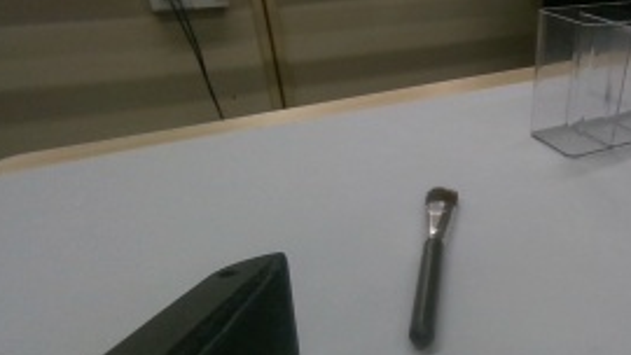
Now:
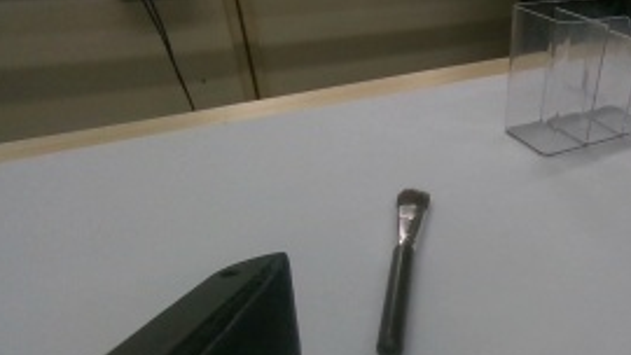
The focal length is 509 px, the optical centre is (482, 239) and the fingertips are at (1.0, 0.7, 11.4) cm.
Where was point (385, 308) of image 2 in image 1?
[416, 298]
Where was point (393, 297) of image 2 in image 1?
[424, 288]
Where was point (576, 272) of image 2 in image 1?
[602, 267]
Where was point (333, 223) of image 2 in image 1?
[361, 219]
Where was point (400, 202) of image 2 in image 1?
[429, 199]
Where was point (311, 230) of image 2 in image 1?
[337, 228]
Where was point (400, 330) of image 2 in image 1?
[432, 319]
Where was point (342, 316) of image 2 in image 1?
[373, 306]
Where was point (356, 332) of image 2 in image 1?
[387, 321]
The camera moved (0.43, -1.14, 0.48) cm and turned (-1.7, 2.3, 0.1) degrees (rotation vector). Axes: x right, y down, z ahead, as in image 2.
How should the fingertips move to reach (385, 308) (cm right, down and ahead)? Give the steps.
Same point in image 1: (416, 298)
Lens distortion: small
With the camera's turn undone = (416, 298) rotated by (1.7, -2.3, -0.1) degrees = (395, 283)
Shift in y = 283 - 308 = -25 px
Pixels from centre = 283 - 239 = 44 px
Depth = (focal length × move down - pixels from centre × move ahead) / shift = (509 × (-1.14) - 44 × 0.48) / (-25) = (-580.26 - 21.12) / (-25) = -601.38 / (-25) = 24.1 cm
Right of the camera = (x - centre x) × depth / focal length = (385 - 482) × 24.1 / 509 = -4.6 cm
Down from the camera = (y - centre y) × depth / focal length = (308 - 239) × 24.1 / 509 = 3.3 cm
Offset = (right, down, depth) - fingertips = (-4.6, 3.3, 24.1) - (1.0, 0.7, 11.4) = (-5.6, 2.6, 12.7) cm
Between the fingers? no
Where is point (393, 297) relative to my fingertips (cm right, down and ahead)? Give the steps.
Same point in image 1: (424, 288)
Lens distortion: small
With the camera's turn undone = (424, 288) rotated by (1.7, -2.3, -0.1) degrees = (403, 273)
Shift in y = 273 - 297 = -24 px
Pixels from centre = 273 - 239 = 34 px
Depth = (focal length × move down - pixels from centre × move ahead) / shift = (509 × (-1.14) - 34 × 0.48) / (-24) = (-580.26 - 16.32) / (-24) = -596.58 / (-24) = 24.9 cm
Right of the camera = (x - centre x) × depth / focal length = (393 - 482) × 24.9 / 509 = -4.4 cm
Down from the camera = (y - centre y) × depth / focal length = (297 - 239) × 24.9 / 509 = 2.8 cm
Offset = (right, down, depth) - fingertips = (-4.4, 2.8, 24.9) - (1.0, 0.7, 11.4) = (-5.4, 2.1, 13.5) cm
Between the fingers? no
